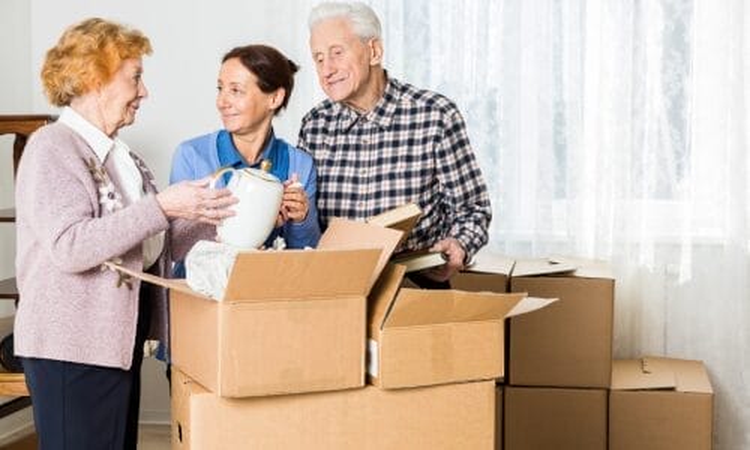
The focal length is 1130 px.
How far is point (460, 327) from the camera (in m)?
1.907
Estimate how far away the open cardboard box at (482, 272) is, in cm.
337.3
